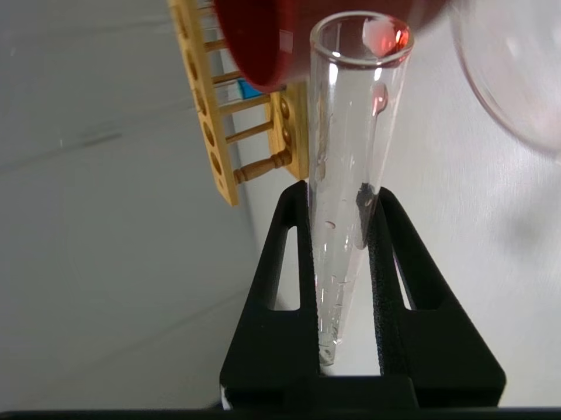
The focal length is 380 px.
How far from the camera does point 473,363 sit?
6.7 cm

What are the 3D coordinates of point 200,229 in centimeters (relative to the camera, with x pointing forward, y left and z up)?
(67.4, 14.0, -3.4)

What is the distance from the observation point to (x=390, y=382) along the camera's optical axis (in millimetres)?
61

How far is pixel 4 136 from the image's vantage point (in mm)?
461

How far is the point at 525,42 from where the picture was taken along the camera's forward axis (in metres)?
0.151

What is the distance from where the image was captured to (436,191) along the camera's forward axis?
0.228 metres

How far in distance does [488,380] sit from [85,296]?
681 mm

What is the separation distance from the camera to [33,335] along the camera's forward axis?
0.628m

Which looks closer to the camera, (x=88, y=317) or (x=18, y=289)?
(x=18, y=289)

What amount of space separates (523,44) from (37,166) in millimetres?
534

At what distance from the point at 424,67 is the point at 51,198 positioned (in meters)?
0.507

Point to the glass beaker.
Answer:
(519,105)

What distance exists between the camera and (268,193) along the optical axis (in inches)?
21.89

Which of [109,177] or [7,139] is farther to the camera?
[109,177]

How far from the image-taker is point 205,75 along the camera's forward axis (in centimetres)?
27.7

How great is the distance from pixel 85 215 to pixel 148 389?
49.4 cm

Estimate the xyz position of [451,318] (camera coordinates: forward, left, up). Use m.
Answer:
(0.076, -0.036, -0.023)

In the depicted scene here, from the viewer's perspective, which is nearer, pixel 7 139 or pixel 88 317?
pixel 7 139
